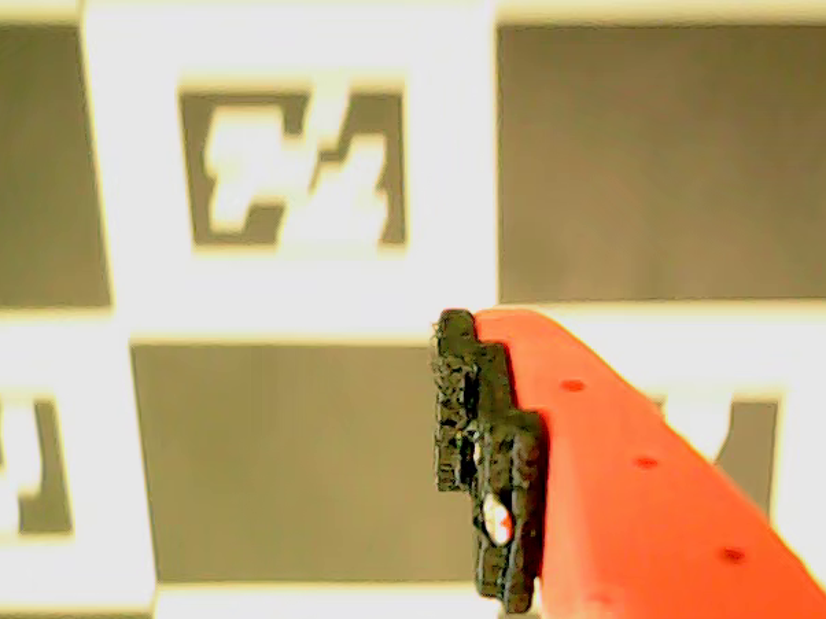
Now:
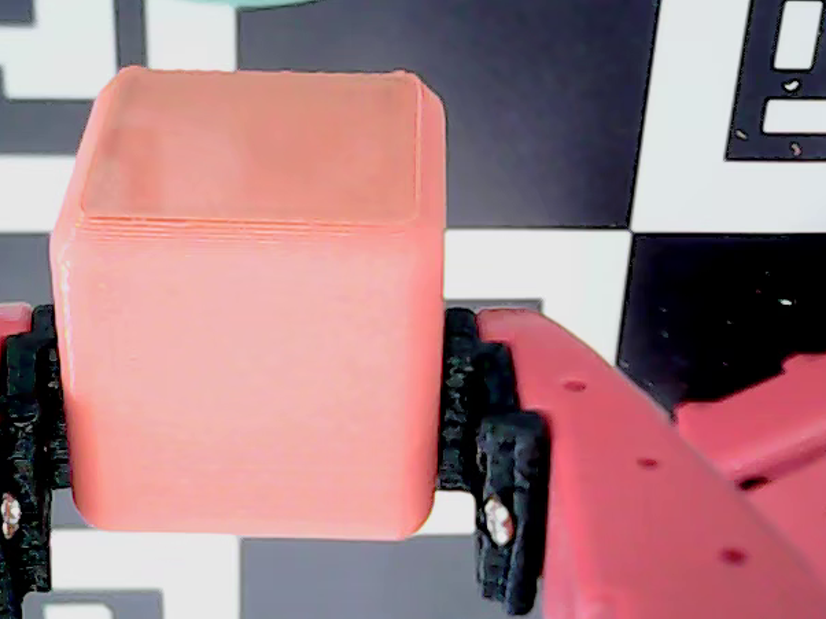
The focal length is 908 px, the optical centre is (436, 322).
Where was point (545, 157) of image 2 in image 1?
out of view
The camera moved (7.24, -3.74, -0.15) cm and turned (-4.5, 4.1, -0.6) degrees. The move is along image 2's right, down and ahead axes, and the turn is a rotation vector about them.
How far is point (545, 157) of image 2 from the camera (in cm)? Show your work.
Match in image 1: out of view, so can't triangulate
Depth by eye ≈ 14.6 cm
